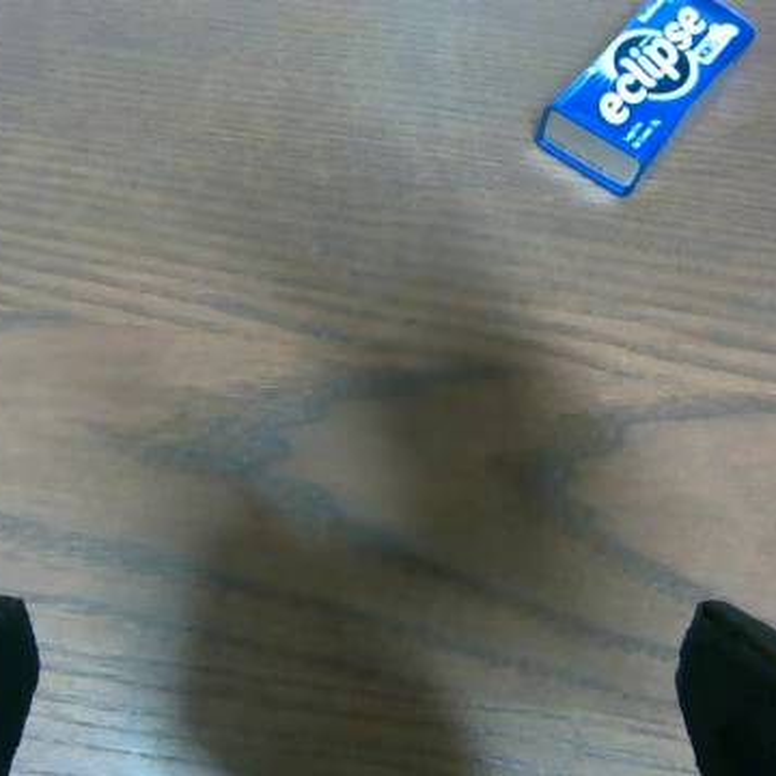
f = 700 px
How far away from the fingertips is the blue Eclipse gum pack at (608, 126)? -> The distance separating the blue Eclipse gum pack at (608, 126) from the fingertips is 196 millimetres.
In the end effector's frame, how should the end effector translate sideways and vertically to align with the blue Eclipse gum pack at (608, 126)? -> To line the gripper up with the blue Eclipse gum pack at (608, 126) in its own frame, it should move 83 millimetres right and 50 millimetres up.
